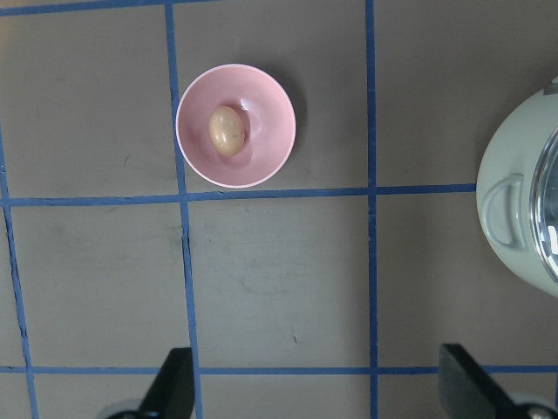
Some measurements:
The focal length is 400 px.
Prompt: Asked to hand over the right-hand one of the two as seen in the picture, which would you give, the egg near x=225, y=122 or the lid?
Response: The lid

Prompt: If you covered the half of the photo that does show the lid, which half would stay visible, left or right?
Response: Left

